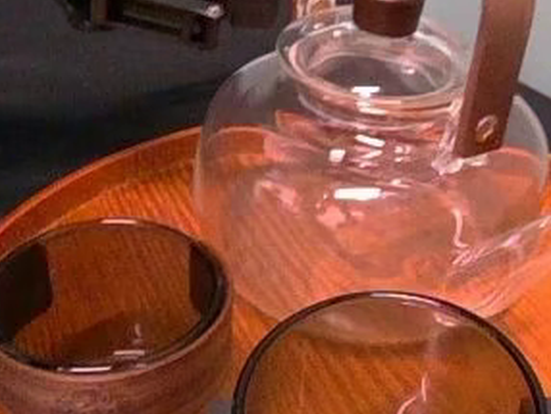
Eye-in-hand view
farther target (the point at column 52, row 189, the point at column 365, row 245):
the point at column 52, row 189
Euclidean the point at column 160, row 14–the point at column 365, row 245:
4.6 in
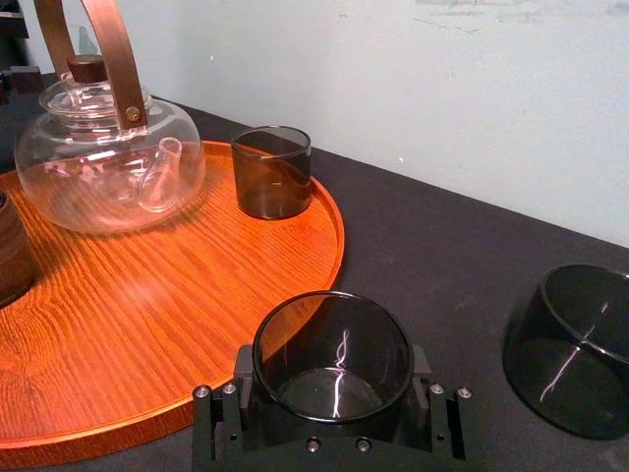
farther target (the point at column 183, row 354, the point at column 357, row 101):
the point at column 357, row 101
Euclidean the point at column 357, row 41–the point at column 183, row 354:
13.5 in
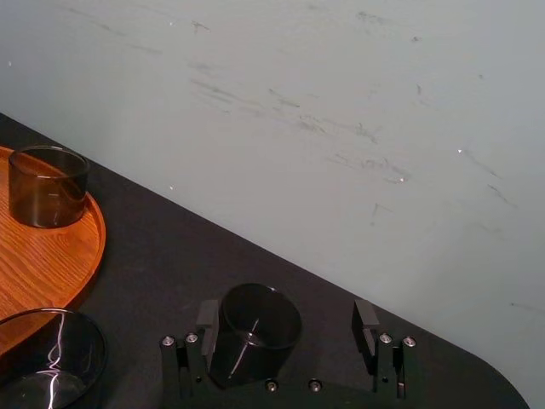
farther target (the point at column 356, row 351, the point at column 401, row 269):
the point at column 401, row 269
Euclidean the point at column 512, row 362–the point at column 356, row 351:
9.0 in
